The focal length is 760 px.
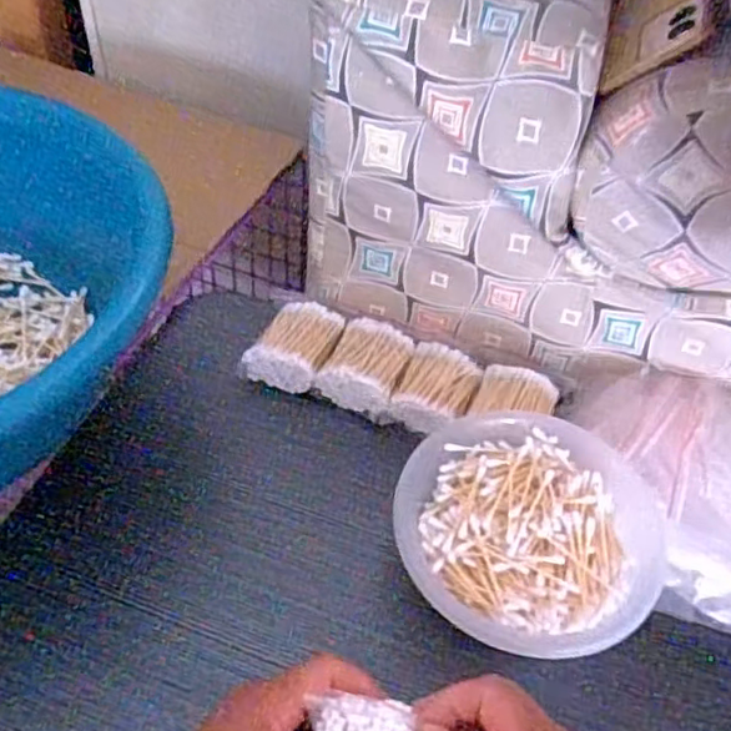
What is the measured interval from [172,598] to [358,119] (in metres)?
0.364

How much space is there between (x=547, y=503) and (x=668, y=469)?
0.103 meters

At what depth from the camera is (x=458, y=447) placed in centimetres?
51.8

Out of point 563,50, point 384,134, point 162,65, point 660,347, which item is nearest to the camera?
point 563,50

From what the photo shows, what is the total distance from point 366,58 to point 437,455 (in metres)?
0.261

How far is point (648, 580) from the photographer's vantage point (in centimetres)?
46.8

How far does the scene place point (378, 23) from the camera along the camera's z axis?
0.455 m

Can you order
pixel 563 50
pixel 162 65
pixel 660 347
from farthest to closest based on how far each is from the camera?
1. pixel 162 65
2. pixel 660 347
3. pixel 563 50

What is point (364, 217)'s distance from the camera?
0.574 metres

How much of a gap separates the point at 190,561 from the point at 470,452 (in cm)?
22.5

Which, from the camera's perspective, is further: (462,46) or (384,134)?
(384,134)

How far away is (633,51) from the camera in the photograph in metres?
0.493

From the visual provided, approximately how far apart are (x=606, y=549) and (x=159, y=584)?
0.316 metres

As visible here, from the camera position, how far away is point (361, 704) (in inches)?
15.31

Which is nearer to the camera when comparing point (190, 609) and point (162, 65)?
point (190, 609)

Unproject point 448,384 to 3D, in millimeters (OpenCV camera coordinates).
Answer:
(65, 15, 595)

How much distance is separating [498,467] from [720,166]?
0.233m

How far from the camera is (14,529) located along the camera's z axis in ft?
1.702

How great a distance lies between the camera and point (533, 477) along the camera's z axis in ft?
1.649

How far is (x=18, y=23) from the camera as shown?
3.148 feet

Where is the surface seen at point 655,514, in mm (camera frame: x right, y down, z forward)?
(191, 98, 500)

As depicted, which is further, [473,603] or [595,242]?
[595,242]

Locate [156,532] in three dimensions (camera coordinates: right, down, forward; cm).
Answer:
(-15.6, 12.4, 56.6)
